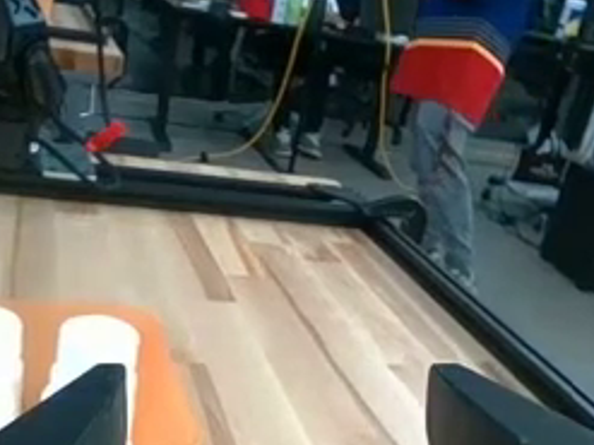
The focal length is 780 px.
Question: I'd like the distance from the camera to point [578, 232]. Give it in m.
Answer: 3.566 metres

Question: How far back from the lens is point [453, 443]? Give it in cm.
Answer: 9.7 centimetres

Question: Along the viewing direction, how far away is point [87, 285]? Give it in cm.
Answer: 56.5 centimetres

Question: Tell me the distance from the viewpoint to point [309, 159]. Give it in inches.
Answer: 171.8 inches

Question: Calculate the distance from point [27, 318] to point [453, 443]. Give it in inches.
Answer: 12.2 inches

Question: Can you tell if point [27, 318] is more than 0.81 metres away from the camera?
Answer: no

